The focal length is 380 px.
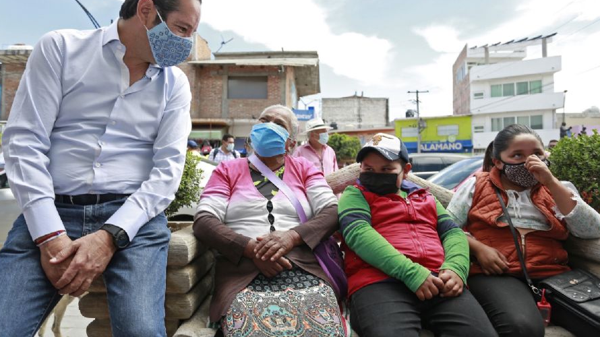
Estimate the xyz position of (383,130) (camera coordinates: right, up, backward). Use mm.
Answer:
(7981, 3623, -36389)

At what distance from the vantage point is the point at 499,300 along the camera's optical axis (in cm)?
208

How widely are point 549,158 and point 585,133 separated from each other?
1.00 ft

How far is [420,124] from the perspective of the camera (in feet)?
119

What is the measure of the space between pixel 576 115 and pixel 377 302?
5172 cm

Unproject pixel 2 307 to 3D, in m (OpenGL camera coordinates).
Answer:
(-1.12, -0.52, -1.44)

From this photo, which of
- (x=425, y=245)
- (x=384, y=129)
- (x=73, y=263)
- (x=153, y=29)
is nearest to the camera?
(x=73, y=263)

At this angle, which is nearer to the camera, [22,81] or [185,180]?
[22,81]

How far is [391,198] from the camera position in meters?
2.41

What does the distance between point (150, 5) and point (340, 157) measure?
17901 millimetres

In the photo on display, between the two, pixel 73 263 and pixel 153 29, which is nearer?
pixel 73 263

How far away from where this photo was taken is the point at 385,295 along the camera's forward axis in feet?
6.65

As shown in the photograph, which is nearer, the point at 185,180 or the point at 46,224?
the point at 46,224

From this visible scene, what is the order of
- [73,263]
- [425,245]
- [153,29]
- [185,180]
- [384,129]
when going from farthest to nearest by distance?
[384,129], [185,180], [425,245], [153,29], [73,263]

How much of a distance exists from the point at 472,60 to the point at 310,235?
148ft

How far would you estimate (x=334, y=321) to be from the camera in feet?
6.32

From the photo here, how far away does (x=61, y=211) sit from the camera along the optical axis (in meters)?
1.75

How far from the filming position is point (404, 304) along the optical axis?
78.9 inches

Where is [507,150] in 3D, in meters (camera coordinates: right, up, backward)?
(1.33, 0.12, -2.47)

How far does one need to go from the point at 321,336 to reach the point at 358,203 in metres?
0.83

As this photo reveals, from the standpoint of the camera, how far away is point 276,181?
8.04 ft

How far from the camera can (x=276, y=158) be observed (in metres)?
2.56

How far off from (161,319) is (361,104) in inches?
1803
